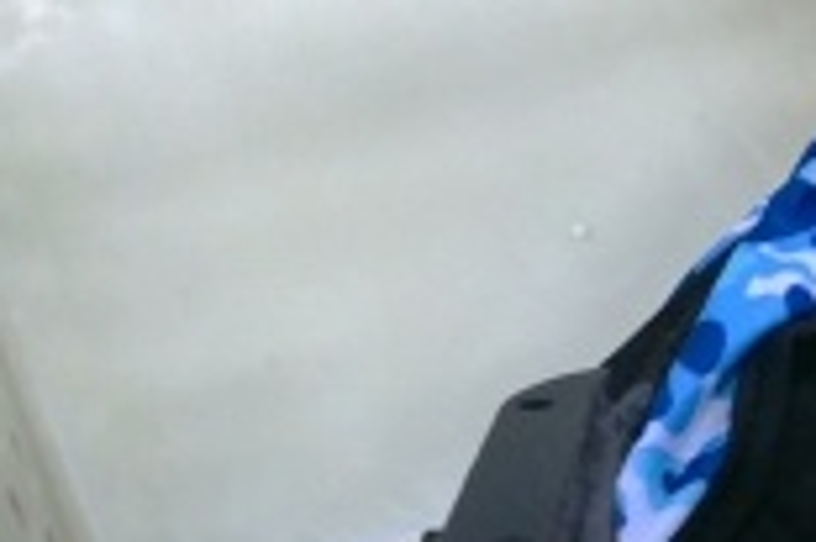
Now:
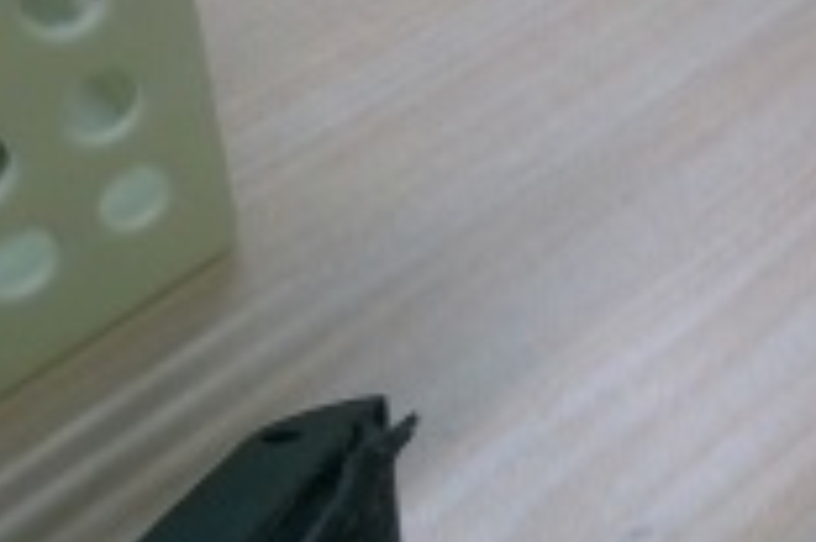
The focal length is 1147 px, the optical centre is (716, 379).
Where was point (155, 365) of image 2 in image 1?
out of view
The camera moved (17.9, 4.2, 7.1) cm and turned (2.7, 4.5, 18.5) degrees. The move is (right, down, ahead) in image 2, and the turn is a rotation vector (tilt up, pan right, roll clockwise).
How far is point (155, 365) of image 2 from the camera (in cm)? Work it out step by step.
Same point in image 1: out of view, so can't triangulate
Depth by eye: about 14.8 cm
